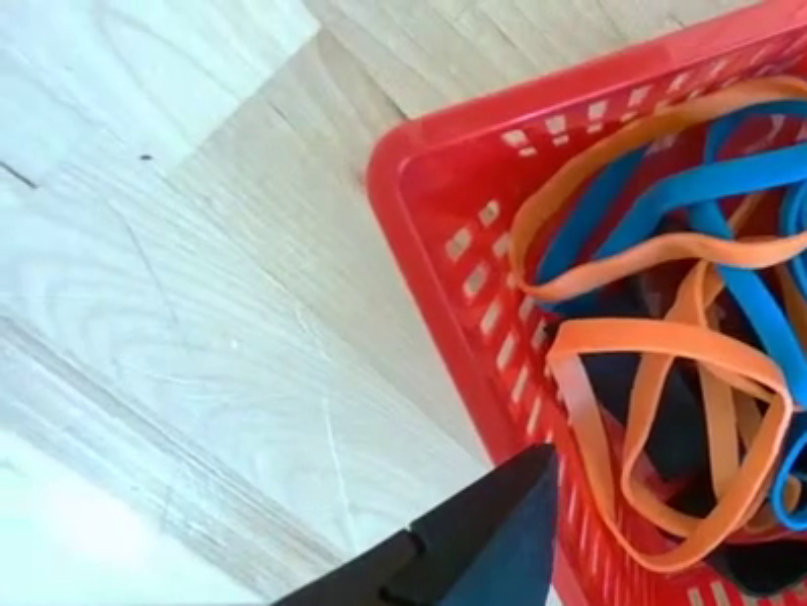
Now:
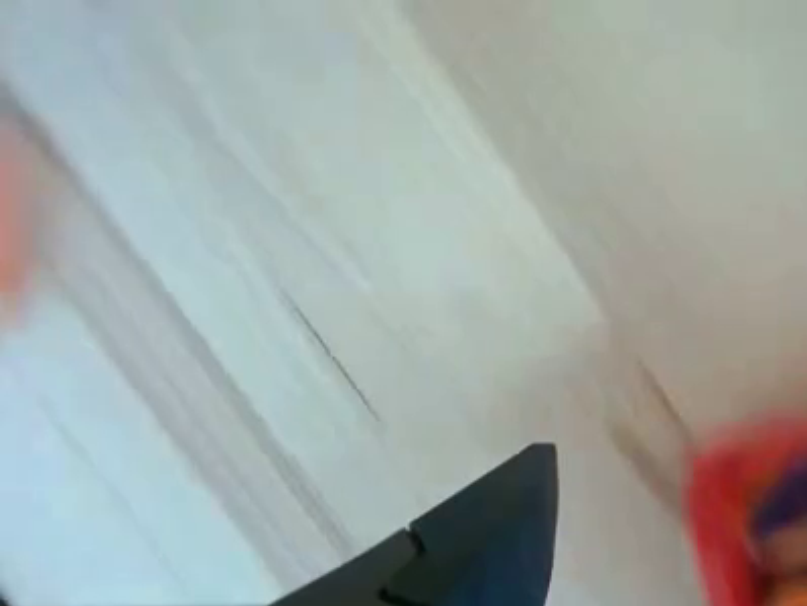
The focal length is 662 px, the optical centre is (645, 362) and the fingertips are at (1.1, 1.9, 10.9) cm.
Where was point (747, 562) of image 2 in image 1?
[512, 288]
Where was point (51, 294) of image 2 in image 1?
out of view
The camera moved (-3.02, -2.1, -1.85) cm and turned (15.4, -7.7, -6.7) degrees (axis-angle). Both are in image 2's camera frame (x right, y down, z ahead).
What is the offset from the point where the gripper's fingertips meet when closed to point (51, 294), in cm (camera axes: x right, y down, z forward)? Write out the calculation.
Match in image 1: out of view, so can't triangulate
Depth ≈ 17.3 cm
Right of the camera ≈ -15.7 cm
Down from the camera ≈ -1.8 cm
Offset = (right, down, depth) - fingertips = (-15.7, -1.8, 17.3) - (1.1, 1.9, 10.9) = (-16.8, -3.7, 6.4) cm
Between the fingers? no
